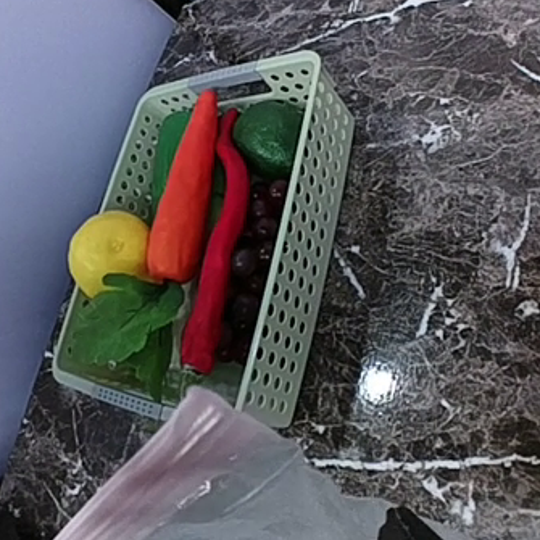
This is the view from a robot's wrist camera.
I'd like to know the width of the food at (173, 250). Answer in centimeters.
Approximately 3.4 cm.
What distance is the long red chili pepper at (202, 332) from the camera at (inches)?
About 14.6 in.
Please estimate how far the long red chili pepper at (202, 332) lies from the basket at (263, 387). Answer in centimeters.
Roughly 5.5 cm.
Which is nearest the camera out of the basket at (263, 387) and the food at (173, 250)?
The basket is in front.
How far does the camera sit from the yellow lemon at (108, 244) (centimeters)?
The depth is 42.9 cm.
